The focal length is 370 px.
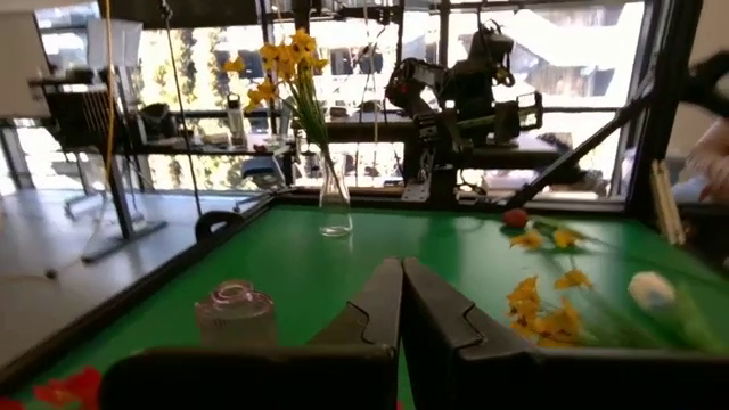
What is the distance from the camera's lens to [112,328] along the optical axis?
0.41 meters

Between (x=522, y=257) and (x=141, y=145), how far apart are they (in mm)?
2503

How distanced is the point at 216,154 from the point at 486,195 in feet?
6.40

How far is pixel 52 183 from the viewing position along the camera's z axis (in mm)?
3849

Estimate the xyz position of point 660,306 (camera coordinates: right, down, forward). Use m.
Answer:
(0.317, 0.106, 0.396)

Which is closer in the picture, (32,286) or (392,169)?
(392,169)

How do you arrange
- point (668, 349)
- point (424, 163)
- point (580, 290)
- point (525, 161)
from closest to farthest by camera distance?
1. point (668, 349)
2. point (580, 290)
3. point (424, 163)
4. point (525, 161)

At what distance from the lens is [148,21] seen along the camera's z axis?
320.5 centimetres

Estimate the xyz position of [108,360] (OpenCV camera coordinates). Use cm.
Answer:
(-25.8, 15.1, 36.4)

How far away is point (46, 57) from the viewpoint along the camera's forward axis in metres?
3.19

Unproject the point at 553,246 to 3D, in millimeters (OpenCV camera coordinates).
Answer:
(297, 60, 589)

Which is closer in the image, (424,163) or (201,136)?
(424,163)

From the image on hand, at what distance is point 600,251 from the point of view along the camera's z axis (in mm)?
573

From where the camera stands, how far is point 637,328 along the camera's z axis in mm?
388

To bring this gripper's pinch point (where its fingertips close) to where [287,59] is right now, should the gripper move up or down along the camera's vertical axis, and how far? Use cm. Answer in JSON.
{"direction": "up", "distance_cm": 22.7}

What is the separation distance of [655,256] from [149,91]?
3.85m

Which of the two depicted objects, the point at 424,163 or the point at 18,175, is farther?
the point at 18,175

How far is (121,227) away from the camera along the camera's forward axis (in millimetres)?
3088

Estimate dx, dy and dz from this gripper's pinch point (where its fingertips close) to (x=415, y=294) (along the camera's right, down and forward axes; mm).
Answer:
(0, 0, -28)

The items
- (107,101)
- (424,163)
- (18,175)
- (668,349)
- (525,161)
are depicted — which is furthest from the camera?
(18,175)

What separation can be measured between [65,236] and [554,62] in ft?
14.61

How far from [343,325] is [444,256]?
51.9 centimetres

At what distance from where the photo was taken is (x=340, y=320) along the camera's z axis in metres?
0.07

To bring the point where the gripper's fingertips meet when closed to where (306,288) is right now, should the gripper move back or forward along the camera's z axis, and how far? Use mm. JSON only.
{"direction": "forward", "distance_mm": 376}

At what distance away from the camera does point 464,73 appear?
566 mm

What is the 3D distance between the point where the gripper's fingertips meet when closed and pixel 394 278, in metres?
0.02

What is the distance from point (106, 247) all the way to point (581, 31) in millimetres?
4269
